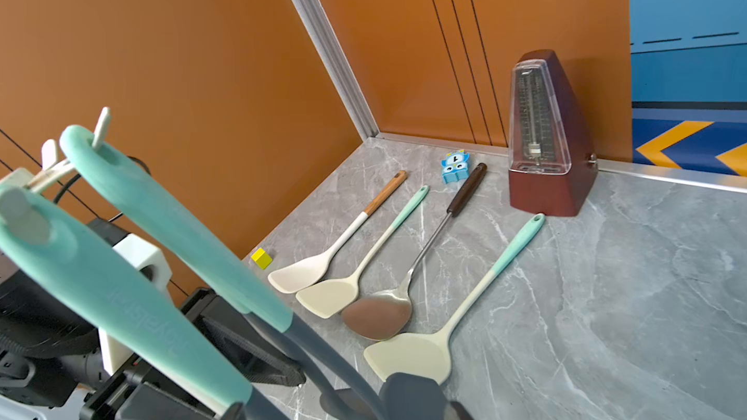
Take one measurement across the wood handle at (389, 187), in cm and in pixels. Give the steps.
True span ~ 12.1 cm
Edge pixels: (365, 212), (406, 171)
Apparent span = sqrt((406 - 365)**2 + (212 - 171)**2) = 58 px
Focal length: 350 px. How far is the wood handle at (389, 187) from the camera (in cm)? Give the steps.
Depth = focal length * true span / apparent span = 350 * 12.1 / 58 = 73.0 cm
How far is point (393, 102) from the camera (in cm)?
85.1
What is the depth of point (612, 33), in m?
0.434
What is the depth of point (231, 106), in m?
0.784
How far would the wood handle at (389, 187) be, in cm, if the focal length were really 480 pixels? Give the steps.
Depth = focal length * true span / apparent span = 480 * 12.1 / 58 = 100.1 cm
